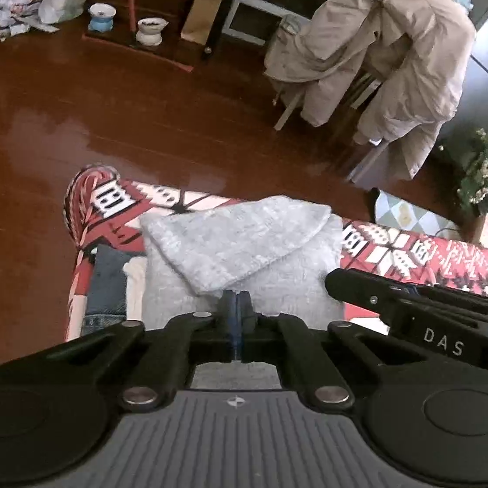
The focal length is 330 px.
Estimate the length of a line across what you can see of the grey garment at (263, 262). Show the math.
Real size ≈ 10.3 cm
Edge pixels: (147, 264), (339, 262)
Size in pixels = √((339 − 147)² + (264 − 262)²) = 192 px
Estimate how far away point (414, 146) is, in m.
1.015
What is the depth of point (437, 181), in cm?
151.7
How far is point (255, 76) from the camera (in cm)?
140.3
